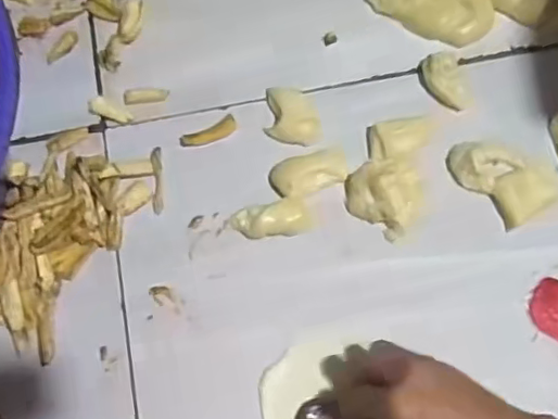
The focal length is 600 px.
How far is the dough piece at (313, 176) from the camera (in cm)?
55.4
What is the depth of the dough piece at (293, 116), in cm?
58.1
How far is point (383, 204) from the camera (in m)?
0.521
